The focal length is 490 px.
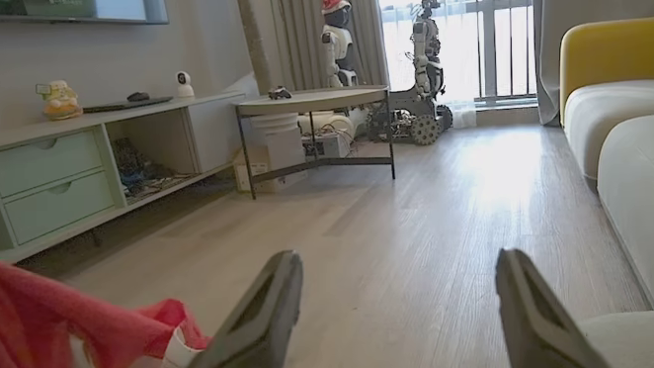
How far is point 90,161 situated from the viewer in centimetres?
192.5

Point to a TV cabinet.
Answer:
[40,177]

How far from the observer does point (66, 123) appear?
1967mm

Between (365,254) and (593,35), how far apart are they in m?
1.928

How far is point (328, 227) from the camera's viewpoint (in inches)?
76.75

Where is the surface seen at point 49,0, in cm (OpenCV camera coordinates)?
(-111.1, -74.2, 213.9)

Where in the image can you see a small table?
[313,101]

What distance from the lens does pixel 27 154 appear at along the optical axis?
172.4 centimetres

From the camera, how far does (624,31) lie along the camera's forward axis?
242.2 cm

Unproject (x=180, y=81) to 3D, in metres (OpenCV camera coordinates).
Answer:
(-0.763, -0.539, 2.724)

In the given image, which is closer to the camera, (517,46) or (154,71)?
(154,71)

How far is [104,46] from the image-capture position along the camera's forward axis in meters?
2.437

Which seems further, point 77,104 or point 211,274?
point 77,104

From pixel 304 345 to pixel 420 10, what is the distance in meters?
2.814

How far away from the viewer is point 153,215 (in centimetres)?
248.8

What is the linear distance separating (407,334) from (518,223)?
75.4 centimetres

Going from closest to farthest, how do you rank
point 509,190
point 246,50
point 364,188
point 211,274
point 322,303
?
point 322,303 < point 211,274 < point 509,190 < point 364,188 < point 246,50

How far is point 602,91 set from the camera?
2.174 m

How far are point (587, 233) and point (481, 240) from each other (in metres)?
0.338
